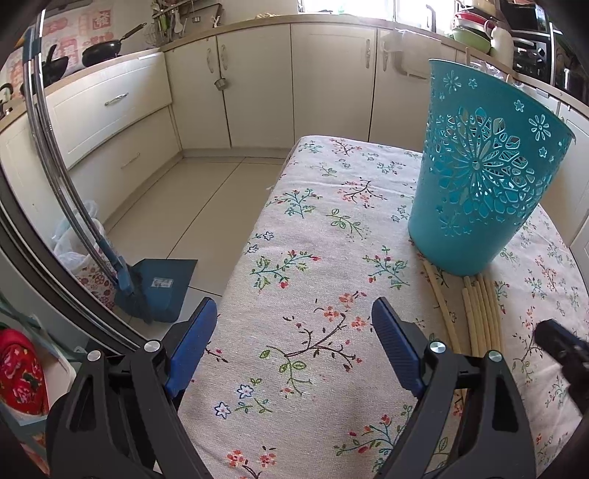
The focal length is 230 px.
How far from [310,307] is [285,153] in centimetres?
114.3

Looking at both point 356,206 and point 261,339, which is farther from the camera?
point 356,206

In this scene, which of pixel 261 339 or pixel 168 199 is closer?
pixel 261 339

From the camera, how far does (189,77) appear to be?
89.1 centimetres

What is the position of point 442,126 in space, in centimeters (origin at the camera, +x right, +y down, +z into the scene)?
(10.3, -7.8, 11.7)

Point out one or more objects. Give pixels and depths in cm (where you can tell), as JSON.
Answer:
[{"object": "teal perforated basket", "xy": [486, 173]}, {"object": "floral tablecloth", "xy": [313, 228], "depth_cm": 20.6}, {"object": "blue dustpan", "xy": [162, 283], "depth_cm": 65.3}]

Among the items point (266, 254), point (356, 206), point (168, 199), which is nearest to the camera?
point (266, 254)

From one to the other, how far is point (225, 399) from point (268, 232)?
0.141 m

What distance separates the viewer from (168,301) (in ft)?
1.937

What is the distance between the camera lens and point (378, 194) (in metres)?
0.243

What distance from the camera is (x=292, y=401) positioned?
106 millimetres

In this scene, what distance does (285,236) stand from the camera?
0.199m

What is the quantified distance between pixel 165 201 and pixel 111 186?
0.303 metres

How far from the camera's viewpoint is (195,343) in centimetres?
8.3

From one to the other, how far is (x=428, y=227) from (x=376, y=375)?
12.5 cm

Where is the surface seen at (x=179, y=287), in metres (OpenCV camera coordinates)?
(-0.364, 0.152, 0.647)

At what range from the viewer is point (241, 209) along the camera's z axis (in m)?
0.923

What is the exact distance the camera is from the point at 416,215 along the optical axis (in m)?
0.183
